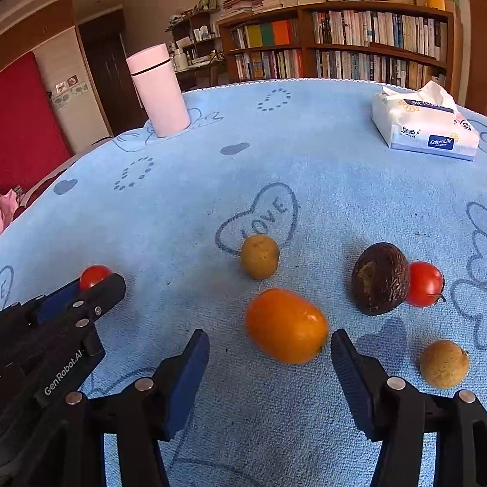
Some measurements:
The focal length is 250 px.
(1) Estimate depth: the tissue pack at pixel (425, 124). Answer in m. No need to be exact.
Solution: about 0.20 meters
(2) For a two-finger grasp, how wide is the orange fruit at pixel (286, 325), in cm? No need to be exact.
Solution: about 4 centimeters
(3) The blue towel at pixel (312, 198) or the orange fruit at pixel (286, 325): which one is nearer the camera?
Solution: the orange fruit
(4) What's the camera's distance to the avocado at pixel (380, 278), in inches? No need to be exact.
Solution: about 5 inches
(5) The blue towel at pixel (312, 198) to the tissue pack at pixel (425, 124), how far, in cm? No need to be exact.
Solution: about 17 centimeters
